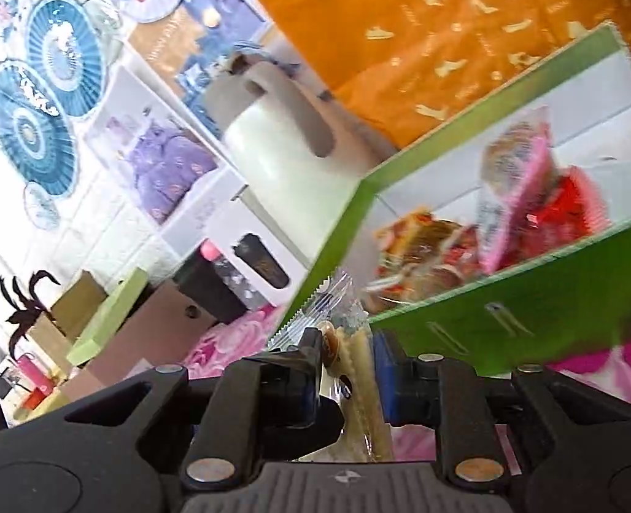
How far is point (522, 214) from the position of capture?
8.07 inches

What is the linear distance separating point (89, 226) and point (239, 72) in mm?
563

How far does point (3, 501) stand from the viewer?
0.140 feet

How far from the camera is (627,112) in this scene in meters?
0.261

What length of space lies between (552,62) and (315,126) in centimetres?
20.1

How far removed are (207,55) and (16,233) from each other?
0.844 metres

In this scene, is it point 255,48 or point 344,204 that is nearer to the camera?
point 344,204

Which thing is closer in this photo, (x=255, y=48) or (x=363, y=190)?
(x=363, y=190)

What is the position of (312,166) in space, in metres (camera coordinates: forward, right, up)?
(0.426, -0.003, 0.085)

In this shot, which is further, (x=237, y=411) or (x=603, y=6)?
(x=603, y=6)

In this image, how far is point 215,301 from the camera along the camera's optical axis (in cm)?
68.9

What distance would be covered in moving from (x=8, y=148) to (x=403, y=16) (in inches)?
34.48

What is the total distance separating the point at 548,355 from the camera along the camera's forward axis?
188 millimetres

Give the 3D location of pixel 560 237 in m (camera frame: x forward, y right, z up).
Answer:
(0.181, 0.107, 0.007)

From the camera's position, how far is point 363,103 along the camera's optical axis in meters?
0.385

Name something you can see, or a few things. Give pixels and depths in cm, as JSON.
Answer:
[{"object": "open green box", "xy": [531, 311], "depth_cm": 17.2}]

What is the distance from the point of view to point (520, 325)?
18.1 cm

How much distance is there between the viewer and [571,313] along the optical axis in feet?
0.539
